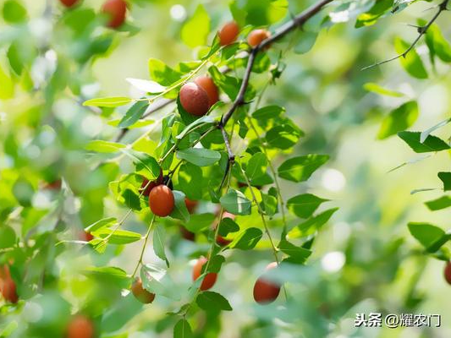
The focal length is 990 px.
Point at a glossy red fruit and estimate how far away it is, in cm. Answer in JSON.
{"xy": [266, 288], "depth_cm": 56.6}
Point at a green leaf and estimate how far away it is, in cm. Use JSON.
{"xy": [301, 166], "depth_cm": 60.6}
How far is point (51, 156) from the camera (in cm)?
70.6
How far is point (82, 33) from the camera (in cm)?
71.9
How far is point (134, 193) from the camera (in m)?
0.554
